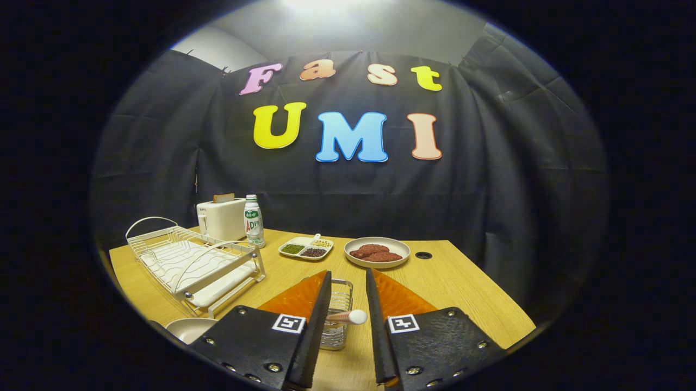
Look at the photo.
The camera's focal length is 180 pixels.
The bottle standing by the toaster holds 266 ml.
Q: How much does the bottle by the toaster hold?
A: The bottle holds 266 ml.
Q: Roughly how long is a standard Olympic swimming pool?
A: An Olympic swimming pool is 50 metres long.
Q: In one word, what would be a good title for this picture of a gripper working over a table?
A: Robotics
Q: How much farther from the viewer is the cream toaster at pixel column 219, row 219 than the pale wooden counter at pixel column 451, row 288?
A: 13.7 centimeters
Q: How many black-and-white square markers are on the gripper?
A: There are two square markers on the gripper.
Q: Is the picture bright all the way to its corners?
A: No, the corners are black because the wide lens only shows a rounded area in the middle.
